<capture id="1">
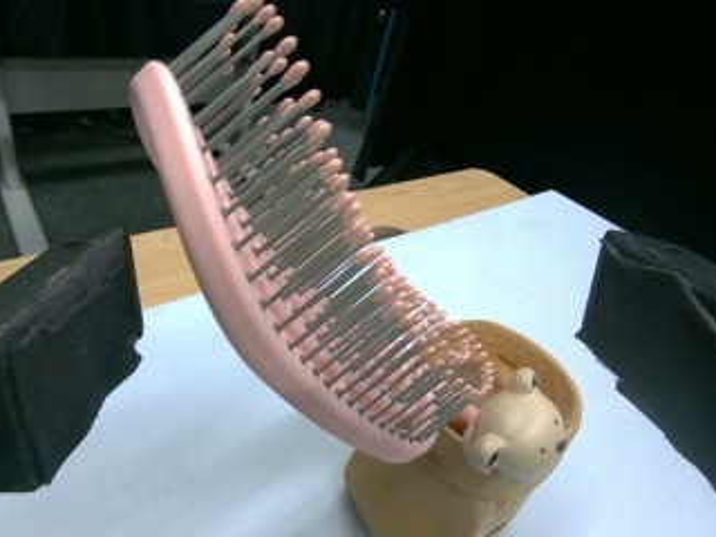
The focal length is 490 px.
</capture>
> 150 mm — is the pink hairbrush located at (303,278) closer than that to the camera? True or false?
True.
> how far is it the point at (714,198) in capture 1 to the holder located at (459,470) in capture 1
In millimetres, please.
880 mm.
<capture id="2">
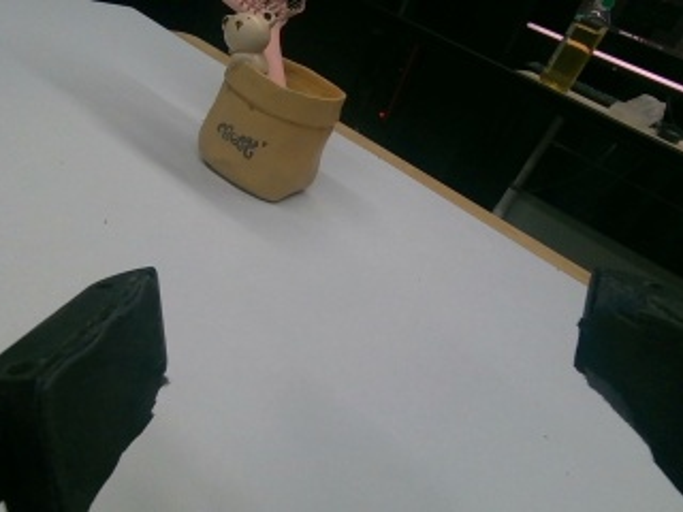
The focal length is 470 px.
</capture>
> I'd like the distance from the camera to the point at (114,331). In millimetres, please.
68 mm.
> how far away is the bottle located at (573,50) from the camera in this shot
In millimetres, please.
1123 mm.
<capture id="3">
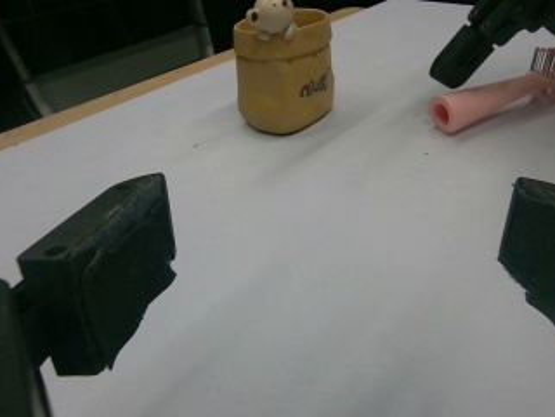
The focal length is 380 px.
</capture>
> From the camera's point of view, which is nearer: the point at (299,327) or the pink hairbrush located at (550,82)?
The point at (299,327).
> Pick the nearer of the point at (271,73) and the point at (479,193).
The point at (479,193).
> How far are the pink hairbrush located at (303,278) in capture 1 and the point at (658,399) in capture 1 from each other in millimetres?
61 mm.
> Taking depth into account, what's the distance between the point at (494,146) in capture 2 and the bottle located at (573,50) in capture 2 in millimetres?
535 mm.
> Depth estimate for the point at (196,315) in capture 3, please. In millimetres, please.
184 mm.
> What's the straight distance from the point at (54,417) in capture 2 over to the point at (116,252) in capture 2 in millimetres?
180 mm.
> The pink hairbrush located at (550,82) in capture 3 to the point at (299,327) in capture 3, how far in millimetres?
288 mm.
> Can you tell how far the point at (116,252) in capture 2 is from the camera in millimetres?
218 mm.
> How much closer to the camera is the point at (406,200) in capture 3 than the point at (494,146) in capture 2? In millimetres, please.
1419 mm.
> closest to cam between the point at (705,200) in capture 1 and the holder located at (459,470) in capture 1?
The holder located at (459,470) in capture 1.
